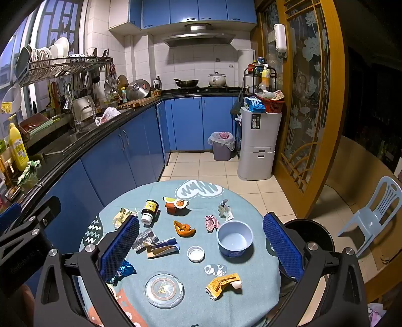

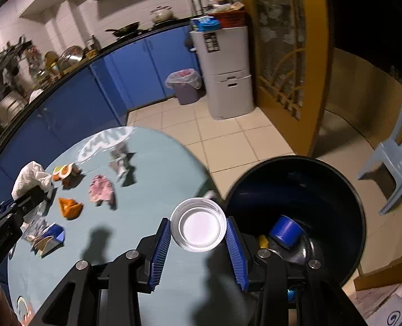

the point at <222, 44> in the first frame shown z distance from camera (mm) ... 1634
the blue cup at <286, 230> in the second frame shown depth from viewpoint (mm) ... 332
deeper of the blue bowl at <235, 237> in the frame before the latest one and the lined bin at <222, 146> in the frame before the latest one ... lined bin
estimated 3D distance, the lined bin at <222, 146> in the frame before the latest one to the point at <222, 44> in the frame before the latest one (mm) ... 1529
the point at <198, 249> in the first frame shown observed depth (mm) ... 340
